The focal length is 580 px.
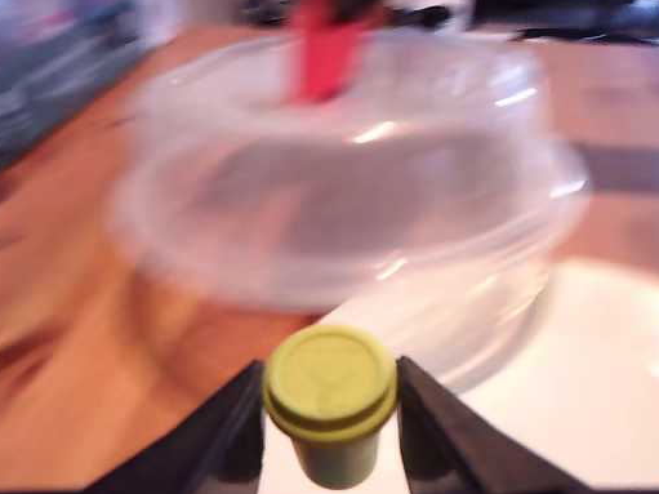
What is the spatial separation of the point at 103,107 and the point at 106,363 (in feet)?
0.848

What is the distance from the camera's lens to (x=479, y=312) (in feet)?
0.788

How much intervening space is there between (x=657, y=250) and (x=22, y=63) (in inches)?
14.91

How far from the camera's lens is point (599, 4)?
277.4cm

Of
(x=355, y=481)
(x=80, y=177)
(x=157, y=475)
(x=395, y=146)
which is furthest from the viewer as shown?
(x=80, y=177)

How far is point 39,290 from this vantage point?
0.274 meters

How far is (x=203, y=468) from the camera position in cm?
8.6

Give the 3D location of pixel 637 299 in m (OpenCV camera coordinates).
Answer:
(0.124, 0.021, 0.240)

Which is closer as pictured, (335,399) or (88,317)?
(335,399)

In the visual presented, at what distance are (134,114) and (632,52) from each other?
401 mm

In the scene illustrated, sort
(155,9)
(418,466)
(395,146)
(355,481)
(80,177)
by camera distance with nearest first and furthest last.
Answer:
(418,466)
(355,481)
(395,146)
(80,177)
(155,9)

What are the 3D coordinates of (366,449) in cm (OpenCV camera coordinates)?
(0.8, 4.5, 12.9)

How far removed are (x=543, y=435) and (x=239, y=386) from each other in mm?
129

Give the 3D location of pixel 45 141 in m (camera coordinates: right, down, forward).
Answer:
(-0.191, -0.071, 0.391)

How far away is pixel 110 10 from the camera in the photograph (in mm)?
450

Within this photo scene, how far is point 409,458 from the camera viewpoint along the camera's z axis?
0.115 m

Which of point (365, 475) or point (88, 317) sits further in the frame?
point (88, 317)

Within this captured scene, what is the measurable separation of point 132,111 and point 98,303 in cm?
20.6

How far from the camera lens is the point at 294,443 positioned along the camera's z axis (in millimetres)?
127

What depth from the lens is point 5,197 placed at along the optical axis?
0.338m

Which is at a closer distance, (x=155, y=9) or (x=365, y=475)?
(x=365, y=475)

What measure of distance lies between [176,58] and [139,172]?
19.1 cm

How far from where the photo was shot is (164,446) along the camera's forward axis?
0.300 feet
